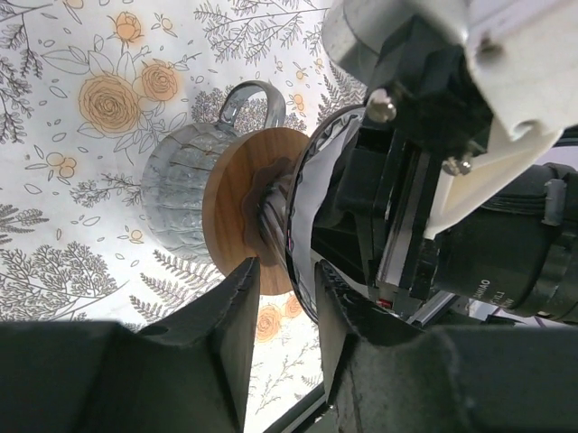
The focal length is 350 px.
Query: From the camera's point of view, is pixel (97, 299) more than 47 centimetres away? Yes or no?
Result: no
